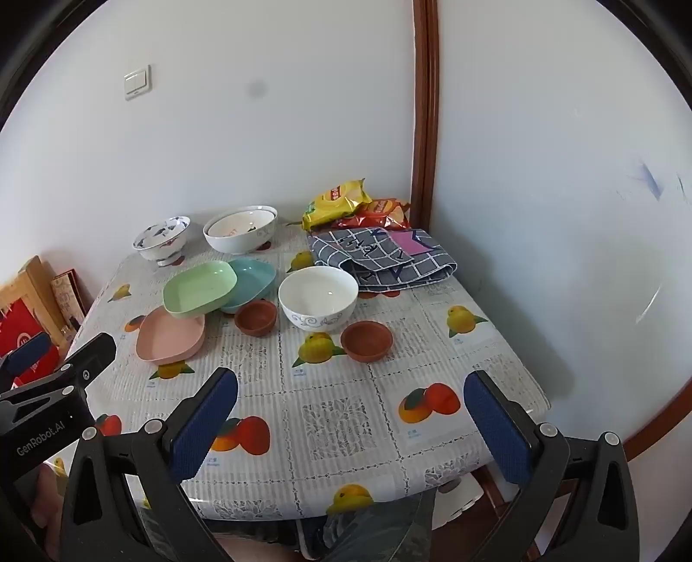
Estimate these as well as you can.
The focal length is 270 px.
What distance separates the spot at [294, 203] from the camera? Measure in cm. The camera is 74.5 centimetres from the spot at [294, 203].
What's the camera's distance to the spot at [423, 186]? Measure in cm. I'd estimate 76.5 centimetres.
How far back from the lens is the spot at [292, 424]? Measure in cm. 29.8 centimetres.
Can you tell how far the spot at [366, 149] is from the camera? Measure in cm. 69.8 centimetres.
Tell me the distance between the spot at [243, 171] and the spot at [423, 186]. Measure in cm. About 53.9 centimetres.
